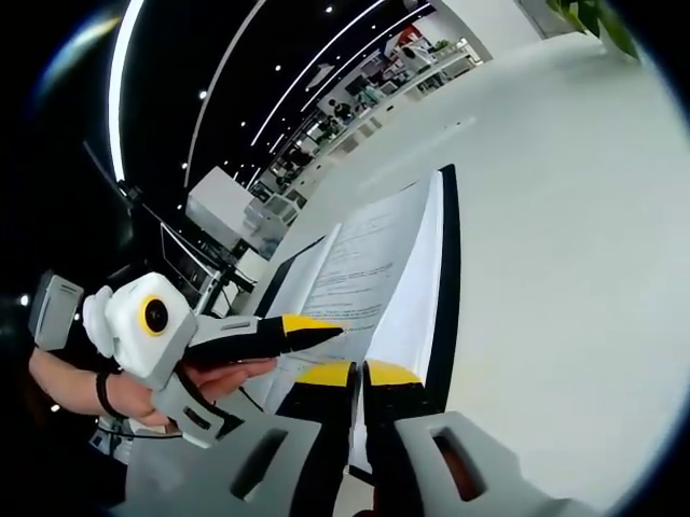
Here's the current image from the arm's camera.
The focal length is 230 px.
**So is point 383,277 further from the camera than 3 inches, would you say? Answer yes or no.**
yes

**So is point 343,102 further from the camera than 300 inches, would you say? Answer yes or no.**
no

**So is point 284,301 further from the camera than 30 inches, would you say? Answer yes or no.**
no

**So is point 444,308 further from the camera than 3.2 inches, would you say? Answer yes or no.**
yes

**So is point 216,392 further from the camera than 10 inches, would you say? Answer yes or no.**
no

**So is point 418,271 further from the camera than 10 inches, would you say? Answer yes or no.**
no

